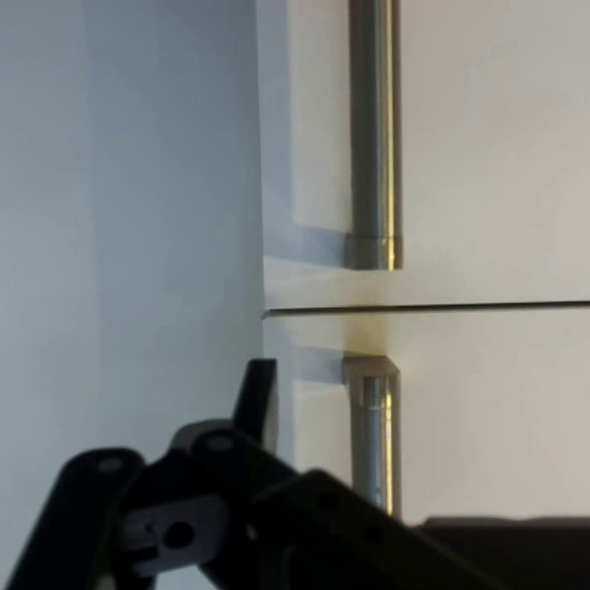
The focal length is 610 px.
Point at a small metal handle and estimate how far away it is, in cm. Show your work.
Pixel: (370, 372)
Opposite edges: (351, 437), (399, 436)
Size in pixels = √((399 − 351)² + (437 − 436)²) = 48 px
Real size ≈ 1.6 cm
Distance from the camera = focal length × real size ÷ size in pixels = 610 × 1.6 ÷ 48 = 20.3 cm
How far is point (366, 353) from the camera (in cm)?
22.5
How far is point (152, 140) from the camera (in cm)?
51.2
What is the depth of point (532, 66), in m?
0.22
